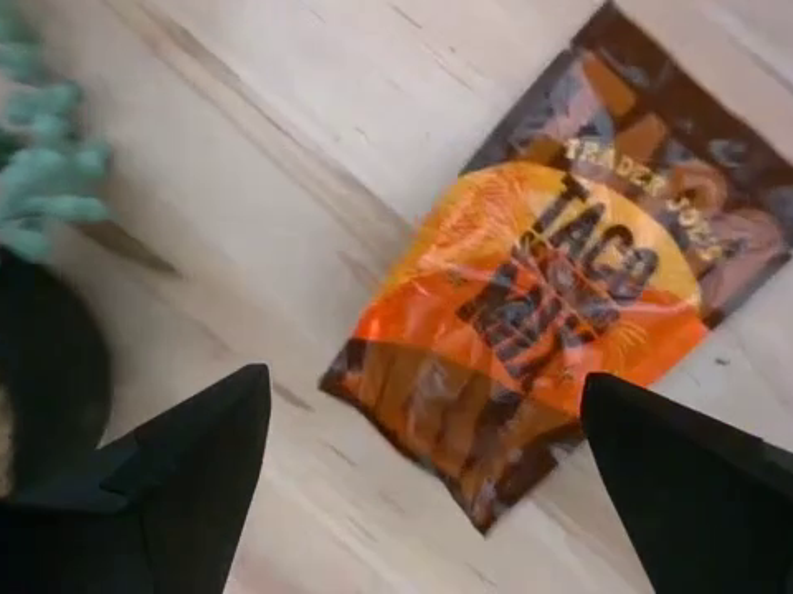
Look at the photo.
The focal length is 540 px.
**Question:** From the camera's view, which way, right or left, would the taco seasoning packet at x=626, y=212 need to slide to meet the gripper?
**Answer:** left

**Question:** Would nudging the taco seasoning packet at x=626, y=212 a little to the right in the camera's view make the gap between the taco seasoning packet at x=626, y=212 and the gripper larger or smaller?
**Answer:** larger

